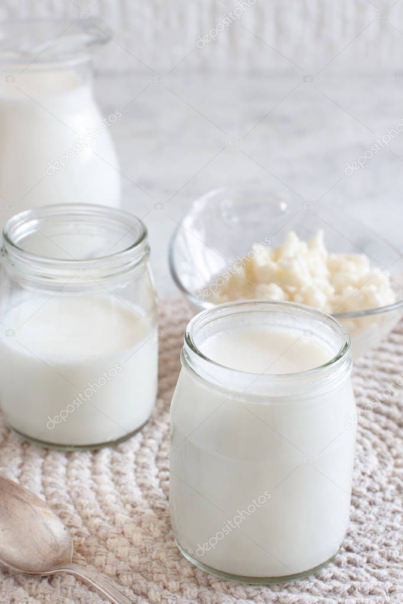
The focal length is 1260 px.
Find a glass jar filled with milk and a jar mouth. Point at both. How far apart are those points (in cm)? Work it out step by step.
Glass jar filled with milk: at (262, 441), depth ≈ 45.0 cm
Jar mouth: at (264, 308), depth ≈ 49.3 cm
Difference across the image ≈ 4.8 cm
Depth difference = 49.3 − 45.0 = 4.3 cm
Total distance = √(difference across the image² + depth difference²) = √(4.8² + 4.3²) = 6.4 cm
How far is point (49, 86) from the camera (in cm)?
65.1
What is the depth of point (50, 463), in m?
0.544
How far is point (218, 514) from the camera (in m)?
0.467
